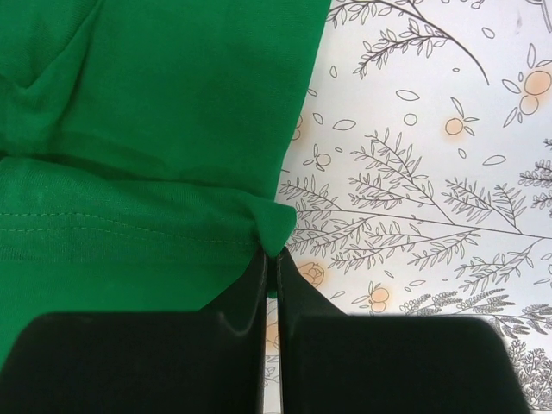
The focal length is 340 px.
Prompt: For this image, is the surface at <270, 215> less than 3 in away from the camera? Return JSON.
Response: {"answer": false}

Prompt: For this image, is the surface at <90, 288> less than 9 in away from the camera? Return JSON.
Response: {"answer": true}

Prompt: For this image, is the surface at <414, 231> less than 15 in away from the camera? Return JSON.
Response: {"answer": true}

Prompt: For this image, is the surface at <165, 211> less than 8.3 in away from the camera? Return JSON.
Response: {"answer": true}

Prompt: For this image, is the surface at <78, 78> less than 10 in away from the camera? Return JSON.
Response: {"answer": true}

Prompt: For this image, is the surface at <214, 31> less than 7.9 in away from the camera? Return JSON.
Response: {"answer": true}

